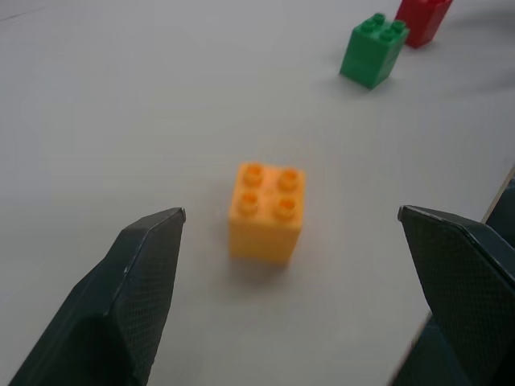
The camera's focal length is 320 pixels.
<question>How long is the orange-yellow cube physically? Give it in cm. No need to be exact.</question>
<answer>4</answer>
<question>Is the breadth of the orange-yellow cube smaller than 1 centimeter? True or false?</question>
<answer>False</answer>
